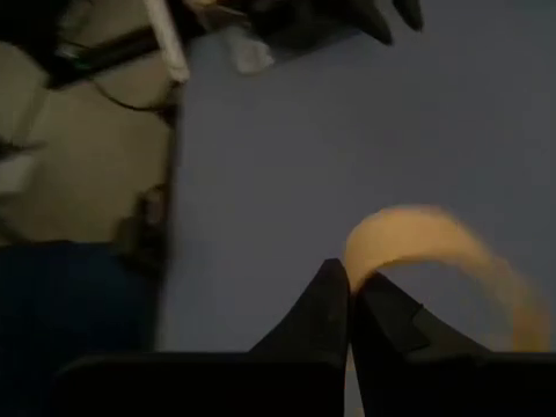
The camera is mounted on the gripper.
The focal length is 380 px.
Between the spot at pixel (226,138) and the spot at pixel (431,79), which is at greater depth? Answer: The spot at pixel (226,138).
depth from camera for the spot at pixel (133,250) Answer: 35.2 cm.
How far is the spot at pixel (200,162) from me, looking through this camera? Answer: 46.2 cm.
Depth estimate for the spot at pixel (466,194), please. Answer: 31.1 cm.
